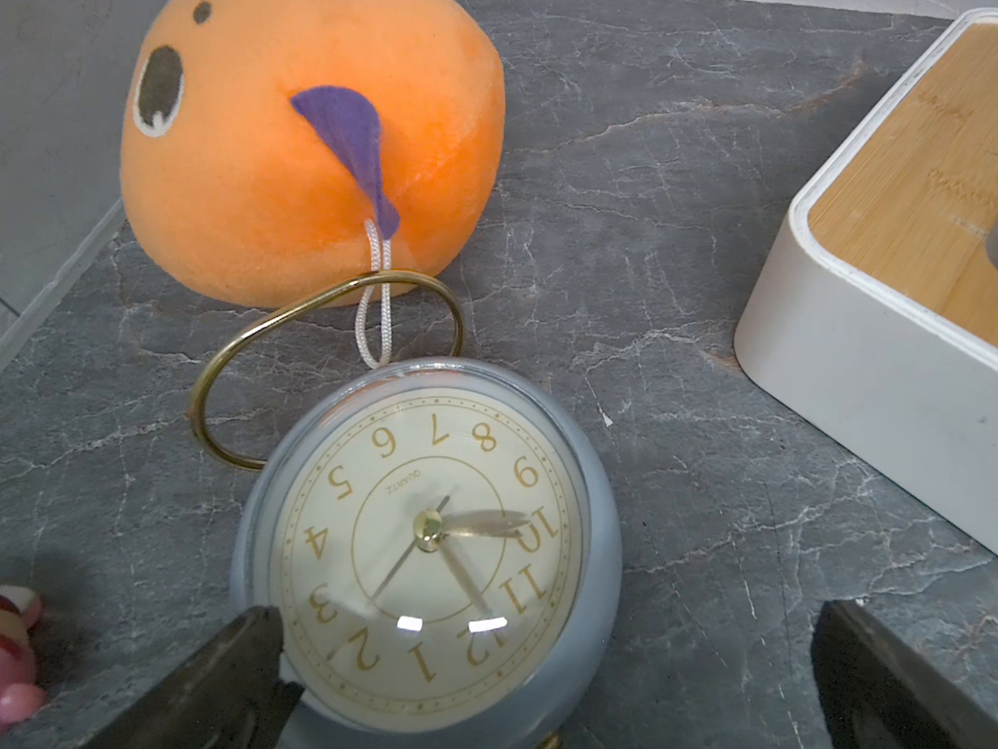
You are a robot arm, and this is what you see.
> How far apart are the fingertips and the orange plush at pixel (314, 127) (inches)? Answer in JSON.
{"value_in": 4.7}
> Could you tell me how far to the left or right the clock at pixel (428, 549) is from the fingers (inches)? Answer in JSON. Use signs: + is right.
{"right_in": -1.0}
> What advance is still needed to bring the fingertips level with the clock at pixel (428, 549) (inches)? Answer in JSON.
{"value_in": 0.7}
